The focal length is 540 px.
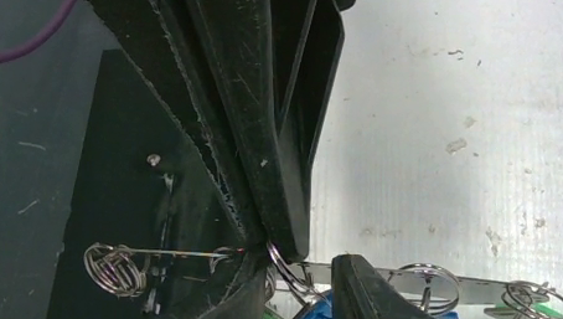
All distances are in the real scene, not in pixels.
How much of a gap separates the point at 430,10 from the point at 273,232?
0.834 feet

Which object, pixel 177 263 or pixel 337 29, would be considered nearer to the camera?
pixel 337 29

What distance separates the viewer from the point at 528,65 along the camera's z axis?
316 mm

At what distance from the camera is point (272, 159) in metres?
0.134

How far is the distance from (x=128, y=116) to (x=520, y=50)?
0.255 meters

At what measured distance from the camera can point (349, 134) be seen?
32.9 centimetres

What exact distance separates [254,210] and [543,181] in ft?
0.685

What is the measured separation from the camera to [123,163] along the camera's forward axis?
1.184ft

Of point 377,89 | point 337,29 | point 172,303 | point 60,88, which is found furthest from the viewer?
point 60,88

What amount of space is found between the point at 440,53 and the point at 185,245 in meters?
0.196

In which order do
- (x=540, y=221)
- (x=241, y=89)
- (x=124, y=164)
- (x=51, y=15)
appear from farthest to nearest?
(x=51, y=15), (x=124, y=164), (x=540, y=221), (x=241, y=89)

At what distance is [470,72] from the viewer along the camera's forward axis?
32.4 cm

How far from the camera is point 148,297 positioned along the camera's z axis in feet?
1.049

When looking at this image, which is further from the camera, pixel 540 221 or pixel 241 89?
pixel 540 221

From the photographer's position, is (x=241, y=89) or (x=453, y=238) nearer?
(x=241, y=89)

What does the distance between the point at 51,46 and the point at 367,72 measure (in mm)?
241

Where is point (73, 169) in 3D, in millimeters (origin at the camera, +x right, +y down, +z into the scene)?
(-140, 7, 370)

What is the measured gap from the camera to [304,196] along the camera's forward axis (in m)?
0.153

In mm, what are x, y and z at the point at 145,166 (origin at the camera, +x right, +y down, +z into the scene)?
(-88, 5, 355)

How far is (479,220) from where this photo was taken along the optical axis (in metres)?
0.289

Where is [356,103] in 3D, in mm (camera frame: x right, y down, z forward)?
(47, -34, 336)

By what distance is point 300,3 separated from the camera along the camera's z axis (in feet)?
0.500
